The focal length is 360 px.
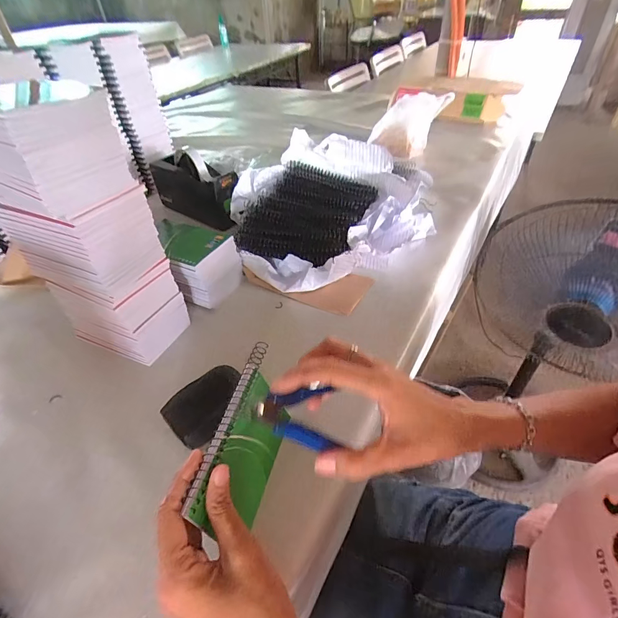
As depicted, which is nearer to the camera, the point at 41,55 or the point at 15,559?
the point at 15,559

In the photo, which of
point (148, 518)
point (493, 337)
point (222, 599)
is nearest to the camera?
point (222, 599)

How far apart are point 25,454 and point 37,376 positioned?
0.11 meters

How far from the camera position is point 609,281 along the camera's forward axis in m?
0.62

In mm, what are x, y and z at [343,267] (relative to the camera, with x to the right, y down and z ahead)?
(48, -58, 504)

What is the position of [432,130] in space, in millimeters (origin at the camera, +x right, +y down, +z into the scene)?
(314, -453, 920)

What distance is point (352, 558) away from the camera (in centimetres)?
43.3

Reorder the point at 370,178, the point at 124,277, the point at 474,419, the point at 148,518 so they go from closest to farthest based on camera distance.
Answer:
the point at 474,419 < the point at 148,518 < the point at 124,277 < the point at 370,178

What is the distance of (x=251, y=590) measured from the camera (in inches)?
8.69

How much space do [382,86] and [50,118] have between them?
177.1 cm

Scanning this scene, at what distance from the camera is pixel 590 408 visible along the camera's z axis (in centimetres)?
33.2

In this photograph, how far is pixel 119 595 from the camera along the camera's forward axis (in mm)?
277

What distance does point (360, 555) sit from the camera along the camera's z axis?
16.90 inches

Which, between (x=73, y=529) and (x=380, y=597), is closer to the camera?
(x=73, y=529)

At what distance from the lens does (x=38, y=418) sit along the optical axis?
396mm

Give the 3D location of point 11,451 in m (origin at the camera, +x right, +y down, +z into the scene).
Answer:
(-0.300, 0.143, 0.365)

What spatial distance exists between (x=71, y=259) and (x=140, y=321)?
0.10m

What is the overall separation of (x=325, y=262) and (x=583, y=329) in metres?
0.46

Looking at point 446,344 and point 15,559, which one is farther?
point 446,344

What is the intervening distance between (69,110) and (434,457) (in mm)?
385

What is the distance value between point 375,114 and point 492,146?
45.3 centimetres

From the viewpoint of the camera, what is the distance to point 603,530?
230 mm

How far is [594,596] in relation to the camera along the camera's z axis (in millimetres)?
217
